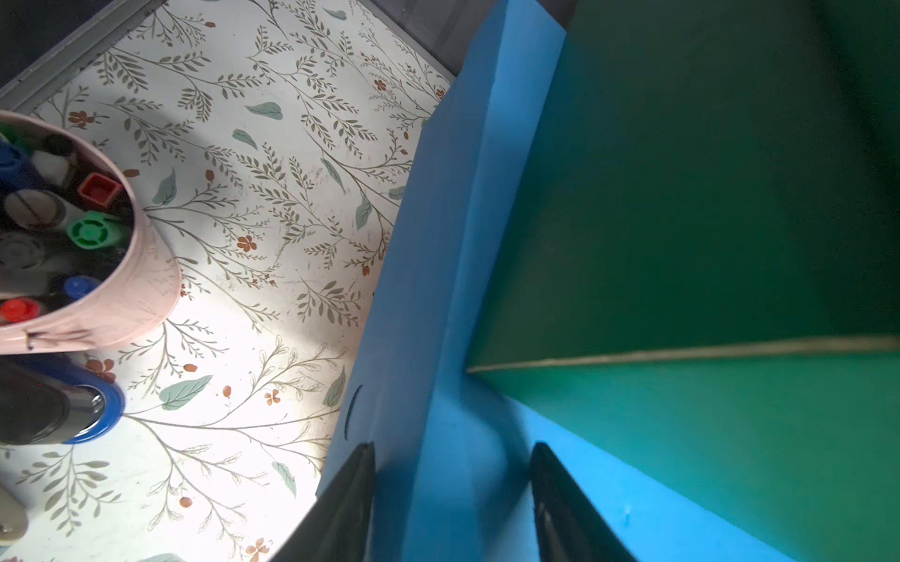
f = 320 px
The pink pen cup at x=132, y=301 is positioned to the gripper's left.
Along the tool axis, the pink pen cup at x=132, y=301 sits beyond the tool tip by 92 millimetres.
